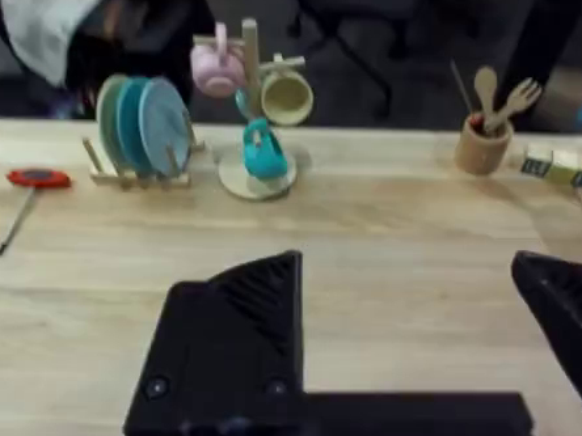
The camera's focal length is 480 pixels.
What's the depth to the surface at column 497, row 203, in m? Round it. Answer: 0.58 meters.
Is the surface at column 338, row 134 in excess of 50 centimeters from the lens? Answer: Yep.
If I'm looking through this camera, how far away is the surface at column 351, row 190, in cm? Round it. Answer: 60 centimeters.
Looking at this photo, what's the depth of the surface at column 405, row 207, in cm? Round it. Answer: 58 centimeters.
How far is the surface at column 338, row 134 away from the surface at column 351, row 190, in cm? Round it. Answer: 11 centimeters.
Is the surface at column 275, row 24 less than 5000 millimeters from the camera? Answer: Yep.
